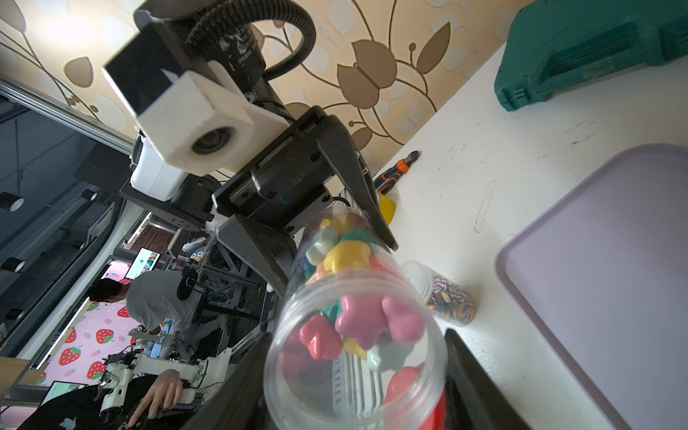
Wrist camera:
**For a robot that picked up the lilac tray at (x=593, y=269), which way would it carry it to reach the lid at (x=424, y=282), left or right in the frame?**
left

**do the fingertips overshoot the lid at (x=424, y=282) when the gripper goes 20 centimetres forward? (yes/no)**
yes

**fingertips past the lilac tray at (x=593, y=269) after moving the gripper 10 centimetres forward? (yes/no)**
no

